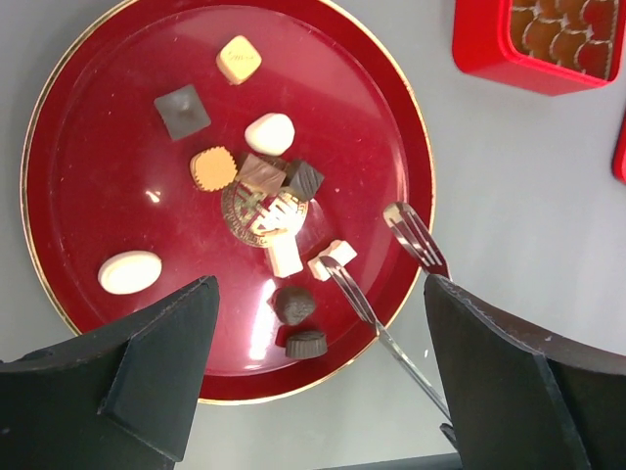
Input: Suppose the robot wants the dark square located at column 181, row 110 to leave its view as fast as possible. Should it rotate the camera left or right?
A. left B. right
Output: B
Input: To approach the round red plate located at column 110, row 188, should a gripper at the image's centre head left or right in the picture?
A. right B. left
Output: B
